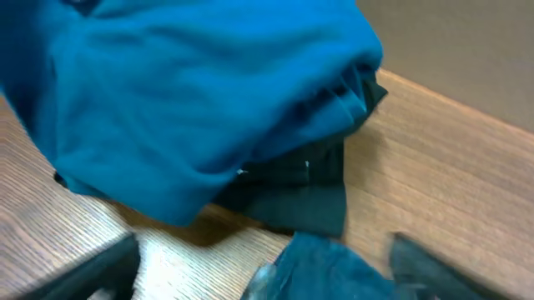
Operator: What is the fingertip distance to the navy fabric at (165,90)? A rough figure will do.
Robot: 12 cm.
